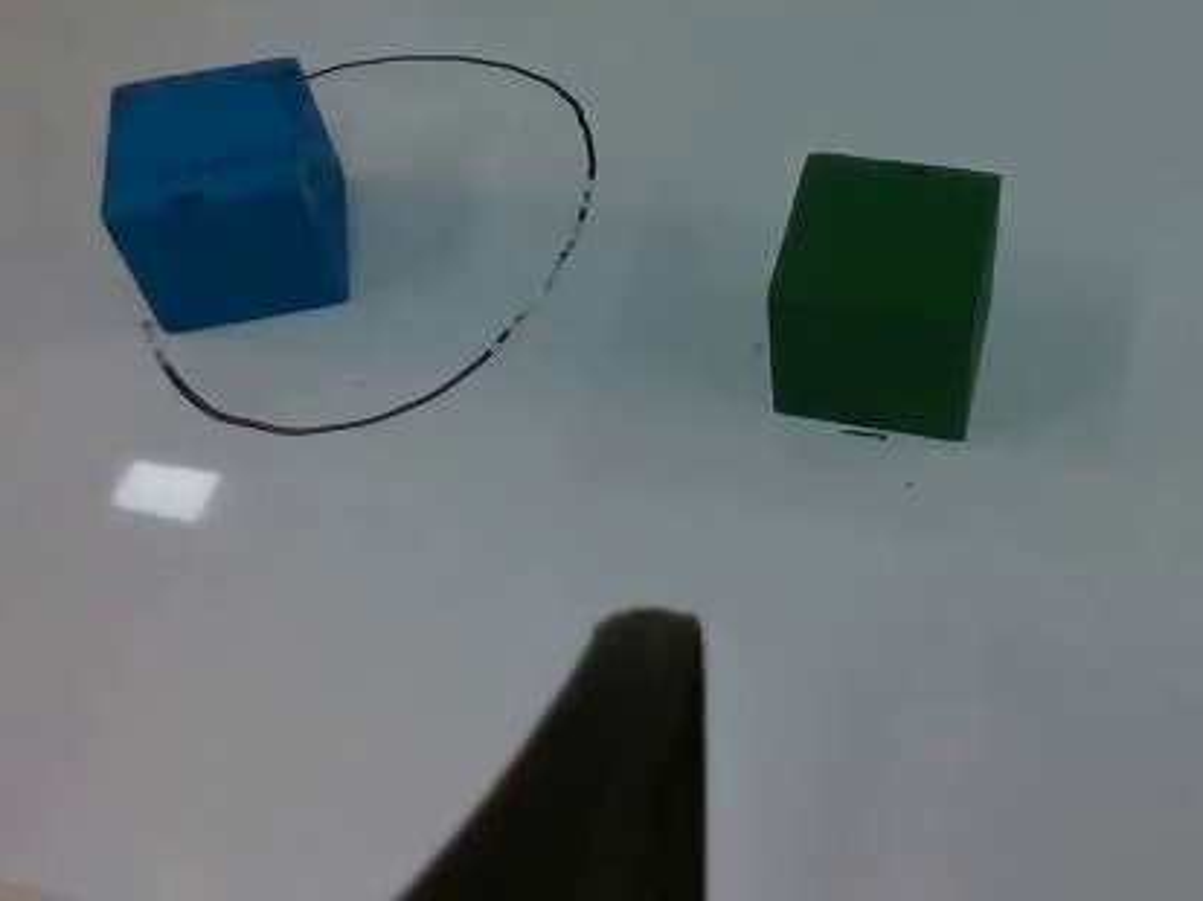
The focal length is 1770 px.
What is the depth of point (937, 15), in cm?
54.6
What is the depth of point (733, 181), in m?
0.506
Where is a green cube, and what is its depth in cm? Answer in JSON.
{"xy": [879, 295], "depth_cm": 40.8}
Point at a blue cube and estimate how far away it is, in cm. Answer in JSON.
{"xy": [222, 196], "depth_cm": 44.3}
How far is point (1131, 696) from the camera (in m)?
0.395
